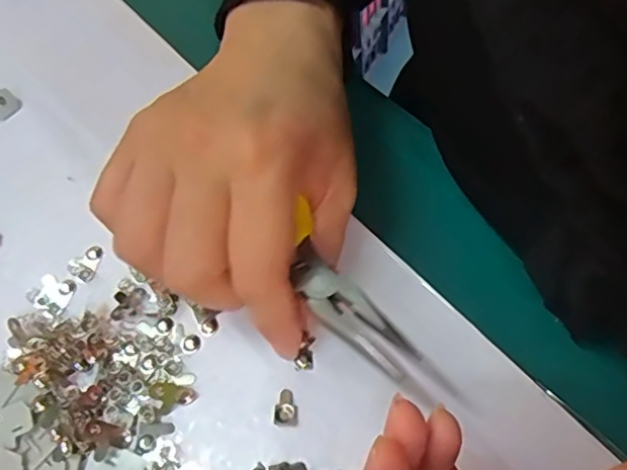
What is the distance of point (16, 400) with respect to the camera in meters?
0.240

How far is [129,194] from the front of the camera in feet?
0.721

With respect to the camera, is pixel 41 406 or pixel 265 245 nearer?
pixel 265 245

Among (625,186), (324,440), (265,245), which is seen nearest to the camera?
(625,186)

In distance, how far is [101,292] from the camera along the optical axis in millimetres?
264

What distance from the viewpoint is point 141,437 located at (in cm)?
23.2

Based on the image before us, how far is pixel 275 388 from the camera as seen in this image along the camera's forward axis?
0.780 feet

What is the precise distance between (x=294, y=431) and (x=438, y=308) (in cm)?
7.5

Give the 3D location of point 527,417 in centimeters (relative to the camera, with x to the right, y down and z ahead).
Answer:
(7.9, 6.7, 21.7)

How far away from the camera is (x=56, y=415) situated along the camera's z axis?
0.239 meters

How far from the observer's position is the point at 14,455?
231 mm

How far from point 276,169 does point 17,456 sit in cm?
14.4

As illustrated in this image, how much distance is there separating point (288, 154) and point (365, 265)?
0.067 meters

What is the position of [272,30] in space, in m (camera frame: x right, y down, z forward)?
(-0.017, -0.084, 0.250)

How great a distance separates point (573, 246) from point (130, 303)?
0.178m

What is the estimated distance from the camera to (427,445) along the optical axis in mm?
172

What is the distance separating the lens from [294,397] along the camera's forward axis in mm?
235

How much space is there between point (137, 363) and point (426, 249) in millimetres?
137

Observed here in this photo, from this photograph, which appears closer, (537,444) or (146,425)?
(537,444)

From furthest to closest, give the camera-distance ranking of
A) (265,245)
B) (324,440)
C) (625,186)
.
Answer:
(324,440) > (265,245) > (625,186)

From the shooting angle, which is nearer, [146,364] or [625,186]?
[625,186]

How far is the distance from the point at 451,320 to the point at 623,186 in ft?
0.304

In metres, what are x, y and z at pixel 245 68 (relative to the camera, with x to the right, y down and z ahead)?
(-0.026, -0.065, 0.237)
